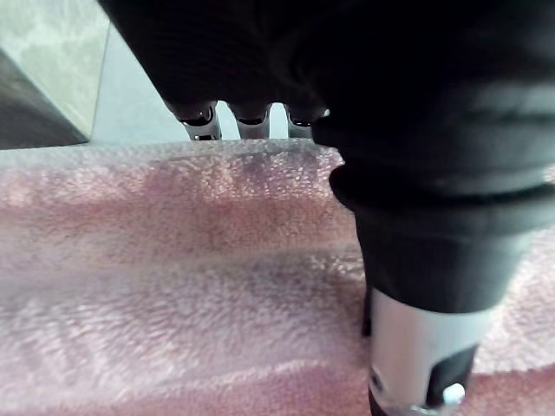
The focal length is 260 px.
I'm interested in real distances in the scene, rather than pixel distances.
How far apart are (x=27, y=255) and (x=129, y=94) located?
10.5cm

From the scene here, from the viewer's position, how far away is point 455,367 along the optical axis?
0.068 metres

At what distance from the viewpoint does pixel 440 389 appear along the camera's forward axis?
7.1 centimetres

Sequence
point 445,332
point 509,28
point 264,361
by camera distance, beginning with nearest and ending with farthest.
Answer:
point 509,28 < point 445,332 < point 264,361

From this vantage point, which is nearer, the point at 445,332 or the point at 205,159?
the point at 445,332

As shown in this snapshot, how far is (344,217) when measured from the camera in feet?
0.351

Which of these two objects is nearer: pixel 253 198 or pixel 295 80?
pixel 295 80

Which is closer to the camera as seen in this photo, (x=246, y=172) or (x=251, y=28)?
(x=251, y=28)

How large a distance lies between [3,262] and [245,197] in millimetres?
108

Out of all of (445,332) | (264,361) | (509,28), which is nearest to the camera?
(509,28)

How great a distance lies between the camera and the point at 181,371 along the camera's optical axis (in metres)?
0.097

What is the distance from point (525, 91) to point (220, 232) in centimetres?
9.5

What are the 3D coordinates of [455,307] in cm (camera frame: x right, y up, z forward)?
(3.9, -2.1, 6.1)

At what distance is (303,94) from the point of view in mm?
79

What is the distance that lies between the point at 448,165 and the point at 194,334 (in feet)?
0.326

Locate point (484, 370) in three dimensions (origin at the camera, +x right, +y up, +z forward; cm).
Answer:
(7.6, -5.9, 10.0)

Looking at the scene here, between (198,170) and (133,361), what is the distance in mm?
78

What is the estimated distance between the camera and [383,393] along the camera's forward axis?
0.259 feet

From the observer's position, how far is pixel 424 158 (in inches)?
1.96

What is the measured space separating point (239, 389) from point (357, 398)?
43 mm

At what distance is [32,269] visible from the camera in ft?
0.363

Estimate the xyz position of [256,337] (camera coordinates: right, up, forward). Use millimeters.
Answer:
(-11, -47, 101)

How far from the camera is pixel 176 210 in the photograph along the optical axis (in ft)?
0.359
